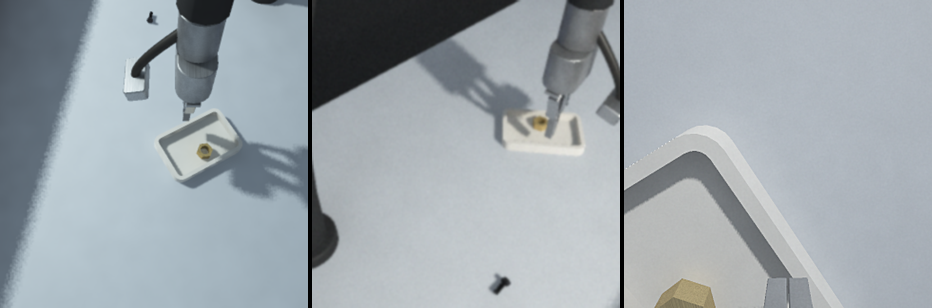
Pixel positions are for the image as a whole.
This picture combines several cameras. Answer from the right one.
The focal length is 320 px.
sideways move needed to align with the tray?
0.052 m left

By how much should the gripper move forward to bring its tips level with the tray?
approx. 0.039 m

